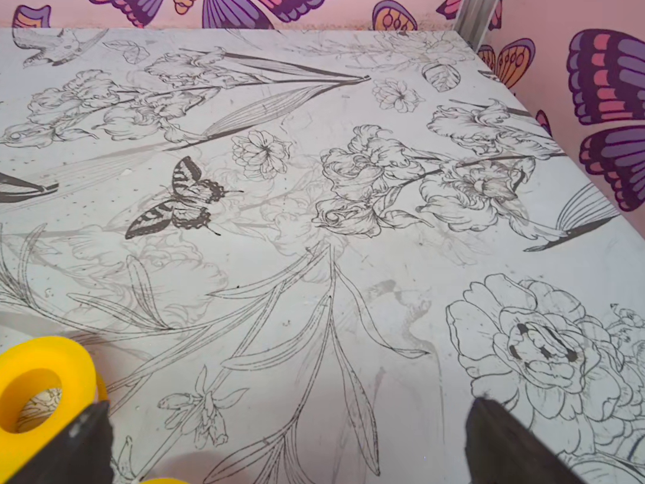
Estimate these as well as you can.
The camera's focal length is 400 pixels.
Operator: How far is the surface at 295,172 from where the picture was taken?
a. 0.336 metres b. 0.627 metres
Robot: a. 0.336 metres
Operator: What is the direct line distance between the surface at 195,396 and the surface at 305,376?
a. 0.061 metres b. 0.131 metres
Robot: a. 0.061 metres
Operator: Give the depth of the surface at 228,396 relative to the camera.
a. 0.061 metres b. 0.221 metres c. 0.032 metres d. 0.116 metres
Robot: b. 0.221 metres
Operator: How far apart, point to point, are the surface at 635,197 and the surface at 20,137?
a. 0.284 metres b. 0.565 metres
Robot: b. 0.565 metres
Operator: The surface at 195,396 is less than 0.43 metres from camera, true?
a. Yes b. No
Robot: a. Yes
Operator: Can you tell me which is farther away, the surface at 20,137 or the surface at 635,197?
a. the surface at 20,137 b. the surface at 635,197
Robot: b. the surface at 635,197
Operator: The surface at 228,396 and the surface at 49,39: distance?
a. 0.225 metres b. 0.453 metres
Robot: b. 0.453 metres
